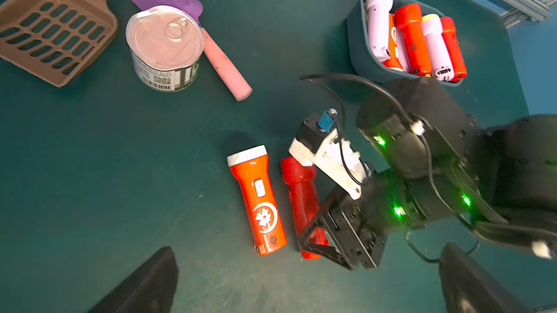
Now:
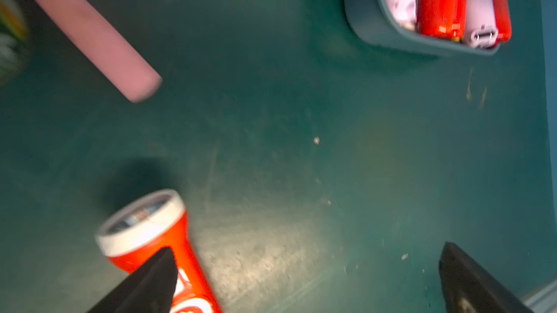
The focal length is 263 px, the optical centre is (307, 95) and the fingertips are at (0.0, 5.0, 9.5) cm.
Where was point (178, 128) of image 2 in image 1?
[257, 119]
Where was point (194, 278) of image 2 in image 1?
[269, 192]
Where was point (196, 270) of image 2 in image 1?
[269, 189]
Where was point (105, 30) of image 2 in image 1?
[231, 65]
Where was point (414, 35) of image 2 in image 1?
[391, 69]
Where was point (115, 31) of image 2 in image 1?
[234, 66]
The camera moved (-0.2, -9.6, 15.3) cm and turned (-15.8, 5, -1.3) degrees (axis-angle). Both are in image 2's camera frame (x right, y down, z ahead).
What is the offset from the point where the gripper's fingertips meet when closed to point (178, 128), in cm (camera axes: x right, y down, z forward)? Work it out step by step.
Match in image 1: (257, 119)
Lens distortion: small
Without the rotation = (257, 119) rotated by (15.8, -5, 1.3) degrees = (232, 44)
Parallax in y = 44 − 128 = -84 px
Pixels from centre = 44 − 95 = -51 px
Depth = (focal length × move down − pixels from centre × move ahead) ÷ parallax = (263 × (-9.6) − (-51) × 15.3) ÷ (-84) = (-2524.8 − (-780.3)) ÷ (-84) = -1744.5 ÷ (-84) = 20.8 cm
Right of the camera ≈ -10.2 cm
Down from the camera ≈ 2.4 cm
From the fingertips = (right, down, depth) − fingertips = (-10.2, 2.4, 20.8) − (0.0, 5.0, 9.5) = (-10.2, -2.6, 11.3) cm
Between the fingers? no
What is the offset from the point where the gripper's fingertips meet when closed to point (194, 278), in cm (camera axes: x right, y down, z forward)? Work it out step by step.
Match in image 1: (269, 192)
Lens distortion: small
Without the rotation = (269, 192) rotated by (15.8, -5, 1.3) degrees = (247, 115)
Parallax in y = 115 − 278 = -163 px
Pixels from centre = 115 − 95 = 20 px
Depth = (focal length × move down − pixels from centre × move ahead) ÷ parallax = (263 × (-9.6) − 20 × 15.3) ÷ (-163) = (-2524.8 − 306) ÷ (-163) = -2830.8 ÷ (-163) = 17.4 cm
Right of the camera ≈ -7.5 cm
Down from the camera ≈ 11.3 cm
From the fingertips = (right, down, depth) − fingertips = (-7.5, 11.3, 17.4) − (0.0, 5.0, 9.5) = (-7.5, 6.3, 7.9) cm
Between the fingers? no
